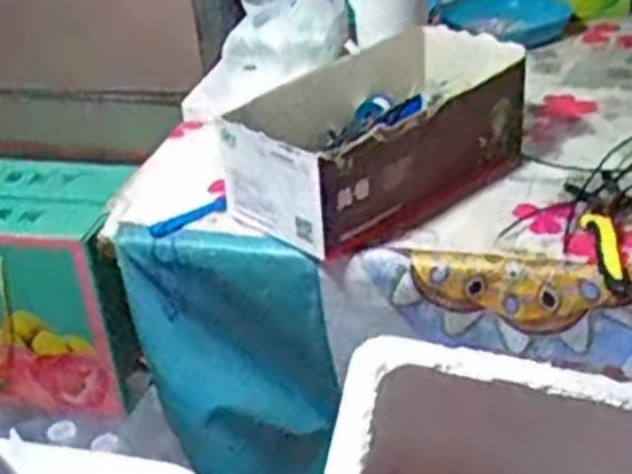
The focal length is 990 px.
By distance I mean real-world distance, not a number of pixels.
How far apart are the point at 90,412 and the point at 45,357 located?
0.079 metres

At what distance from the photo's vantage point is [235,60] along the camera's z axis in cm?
97.9

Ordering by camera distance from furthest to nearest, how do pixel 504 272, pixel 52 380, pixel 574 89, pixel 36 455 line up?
pixel 52 380, pixel 574 89, pixel 504 272, pixel 36 455

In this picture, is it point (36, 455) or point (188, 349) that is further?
point (188, 349)

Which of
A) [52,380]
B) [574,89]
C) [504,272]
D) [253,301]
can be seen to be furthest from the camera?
[52,380]

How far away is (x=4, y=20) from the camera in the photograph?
1091mm

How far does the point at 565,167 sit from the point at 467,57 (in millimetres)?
127

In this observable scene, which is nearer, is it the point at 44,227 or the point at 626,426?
the point at 626,426

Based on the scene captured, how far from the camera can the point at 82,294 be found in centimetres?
100.3

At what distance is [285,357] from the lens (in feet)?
2.816

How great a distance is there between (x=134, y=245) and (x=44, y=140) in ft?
1.121

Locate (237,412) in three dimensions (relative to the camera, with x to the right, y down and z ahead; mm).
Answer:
(-72, 159, 896)

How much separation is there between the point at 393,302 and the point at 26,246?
1.312 ft

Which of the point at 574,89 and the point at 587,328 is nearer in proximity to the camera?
the point at 587,328

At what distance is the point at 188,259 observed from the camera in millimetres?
835

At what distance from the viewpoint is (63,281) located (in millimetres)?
1001

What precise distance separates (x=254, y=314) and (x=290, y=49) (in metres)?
0.276

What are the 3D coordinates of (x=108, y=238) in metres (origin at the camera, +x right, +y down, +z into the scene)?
(-0.178, 0.002, 0.853)

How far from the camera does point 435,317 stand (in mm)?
798

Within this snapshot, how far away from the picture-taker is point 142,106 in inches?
39.95

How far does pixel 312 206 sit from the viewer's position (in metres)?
0.764

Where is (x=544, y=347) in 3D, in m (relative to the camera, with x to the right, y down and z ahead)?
(0.181, 0.088, 0.784)

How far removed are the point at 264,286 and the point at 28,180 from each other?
37.7 centimetres
